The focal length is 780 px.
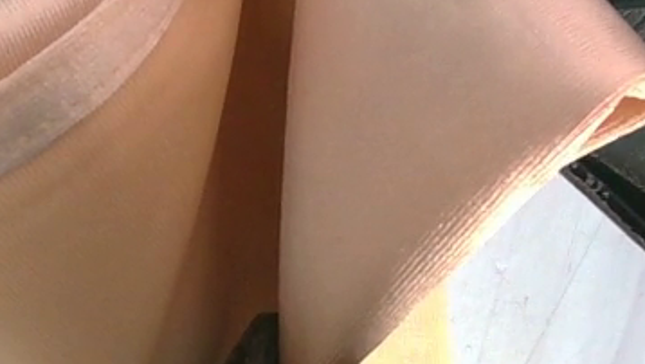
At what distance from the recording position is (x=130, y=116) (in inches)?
3.92

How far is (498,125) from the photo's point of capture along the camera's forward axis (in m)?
0.089

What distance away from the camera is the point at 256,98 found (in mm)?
123

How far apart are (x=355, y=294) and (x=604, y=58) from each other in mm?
41

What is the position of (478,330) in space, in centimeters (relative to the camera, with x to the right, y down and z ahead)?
(5.4, 5.2, 26.9)

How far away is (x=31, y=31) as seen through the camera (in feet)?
0.296

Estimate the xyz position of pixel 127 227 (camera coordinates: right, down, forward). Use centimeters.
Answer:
(-2.7, 0.6, 10.6)

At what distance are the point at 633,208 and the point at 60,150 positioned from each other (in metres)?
0.082

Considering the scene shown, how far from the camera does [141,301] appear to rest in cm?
11.5

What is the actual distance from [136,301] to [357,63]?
4.8cm

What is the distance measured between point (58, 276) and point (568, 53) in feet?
0.226

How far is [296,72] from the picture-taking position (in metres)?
0.111

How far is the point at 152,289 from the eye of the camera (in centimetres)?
11.5

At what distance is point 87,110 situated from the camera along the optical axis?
3.69 inches

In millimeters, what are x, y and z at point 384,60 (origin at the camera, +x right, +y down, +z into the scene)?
(8, -15, 98)

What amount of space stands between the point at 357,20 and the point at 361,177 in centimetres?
2.0

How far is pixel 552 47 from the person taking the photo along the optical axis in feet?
0.291

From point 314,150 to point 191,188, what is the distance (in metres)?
0.020
